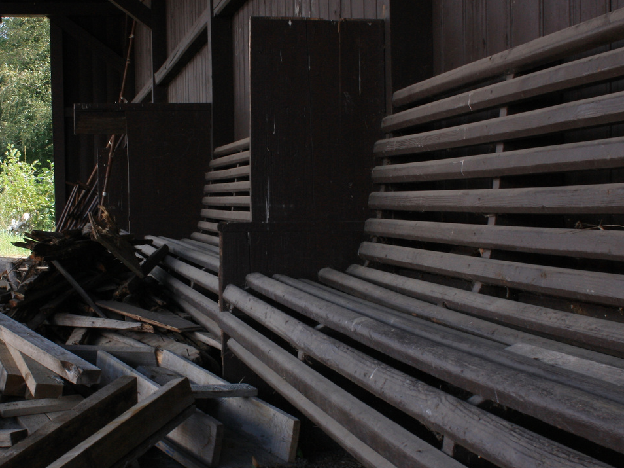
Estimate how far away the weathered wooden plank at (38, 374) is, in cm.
346.5
